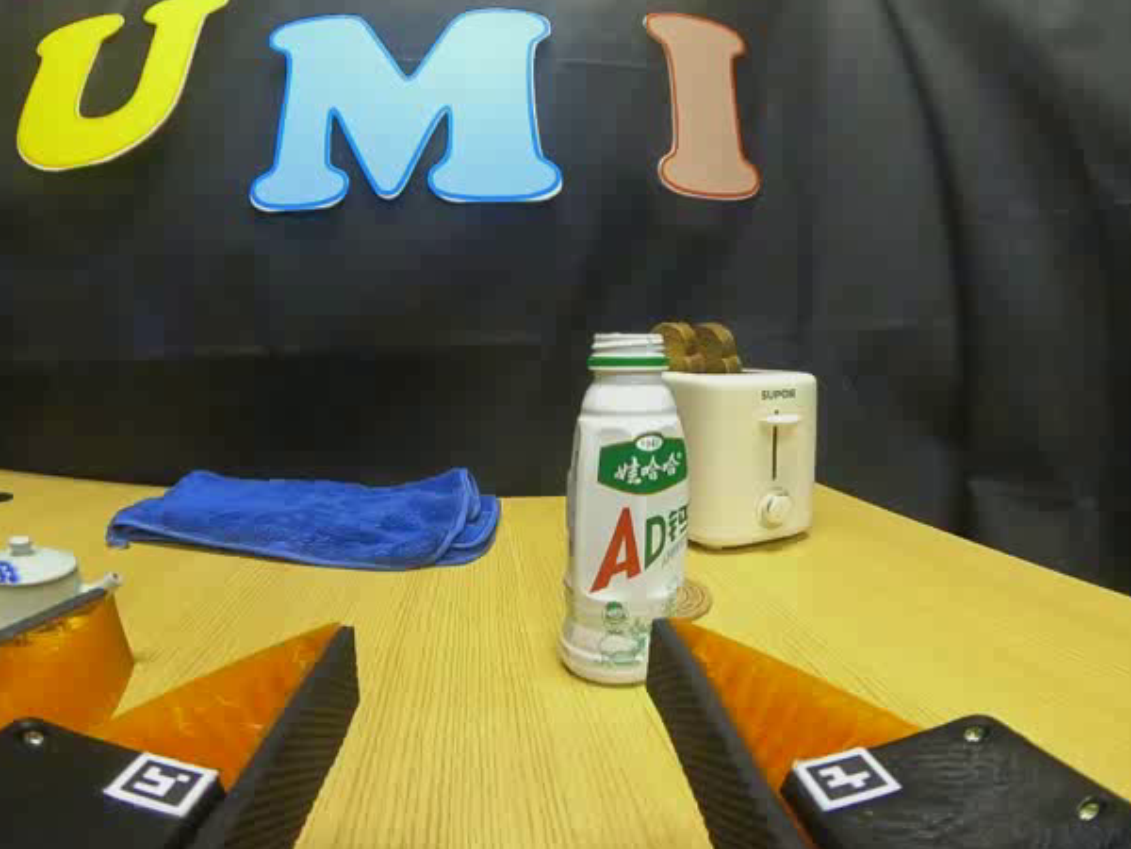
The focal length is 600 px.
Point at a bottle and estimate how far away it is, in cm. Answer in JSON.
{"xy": [624, 499], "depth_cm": 27.0}
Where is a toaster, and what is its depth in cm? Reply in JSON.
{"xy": [743, 410], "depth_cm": 45.9}
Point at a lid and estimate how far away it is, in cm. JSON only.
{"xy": [31, 565], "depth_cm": 23.9}
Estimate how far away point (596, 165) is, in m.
0.675
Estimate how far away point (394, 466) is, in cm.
67.9
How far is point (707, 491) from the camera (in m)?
0.473
